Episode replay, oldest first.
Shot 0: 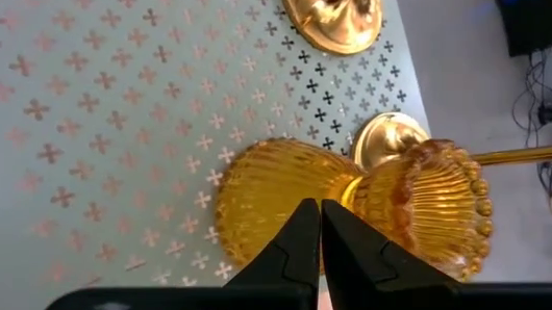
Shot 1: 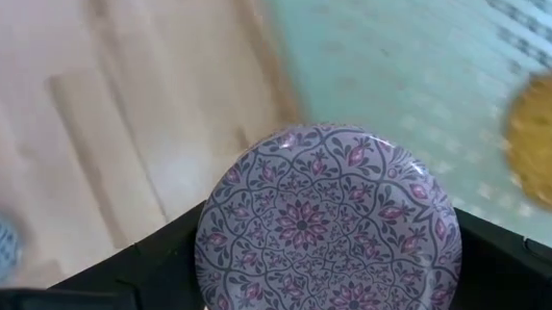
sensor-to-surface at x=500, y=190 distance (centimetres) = 15
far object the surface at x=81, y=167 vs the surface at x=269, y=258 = surface at x=81, y=167
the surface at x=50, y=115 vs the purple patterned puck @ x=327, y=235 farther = surface at x=50, y=115
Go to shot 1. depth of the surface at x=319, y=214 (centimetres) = 7
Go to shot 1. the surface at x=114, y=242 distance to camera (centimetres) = 28
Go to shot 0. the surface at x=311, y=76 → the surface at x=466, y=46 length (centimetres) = 224
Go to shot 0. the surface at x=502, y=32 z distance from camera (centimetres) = 222
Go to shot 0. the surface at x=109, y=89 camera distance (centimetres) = 14
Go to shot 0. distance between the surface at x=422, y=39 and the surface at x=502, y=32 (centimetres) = 86
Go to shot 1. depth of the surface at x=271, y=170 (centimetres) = 8
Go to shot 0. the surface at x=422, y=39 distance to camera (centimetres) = 182
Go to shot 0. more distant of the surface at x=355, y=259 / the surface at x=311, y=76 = surface at x=311, y=76
